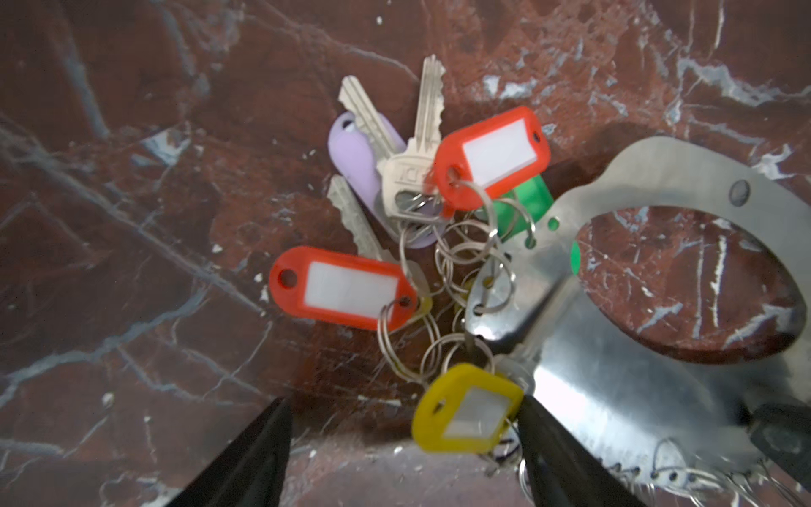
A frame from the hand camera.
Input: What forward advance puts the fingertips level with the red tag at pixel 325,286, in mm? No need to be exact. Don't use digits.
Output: eighteen millimetres
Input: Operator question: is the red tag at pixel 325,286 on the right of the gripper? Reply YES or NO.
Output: NO
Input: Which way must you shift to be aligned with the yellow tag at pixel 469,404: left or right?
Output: right
